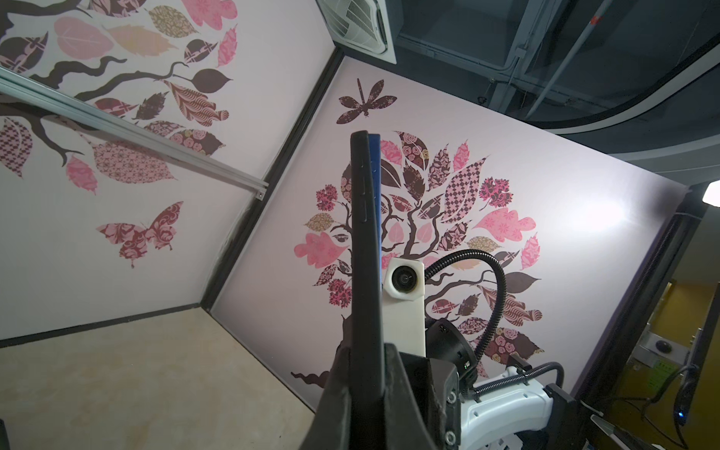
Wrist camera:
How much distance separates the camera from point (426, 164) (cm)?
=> Around 78.0 centimetres.
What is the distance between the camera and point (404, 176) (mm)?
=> Around 795 millimetres.
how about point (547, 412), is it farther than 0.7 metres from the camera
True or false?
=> False.
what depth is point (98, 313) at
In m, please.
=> Around 0.626 metres.
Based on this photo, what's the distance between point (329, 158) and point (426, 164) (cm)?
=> Around 32.5 centimetres.
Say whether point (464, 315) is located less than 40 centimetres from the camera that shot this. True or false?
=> False.
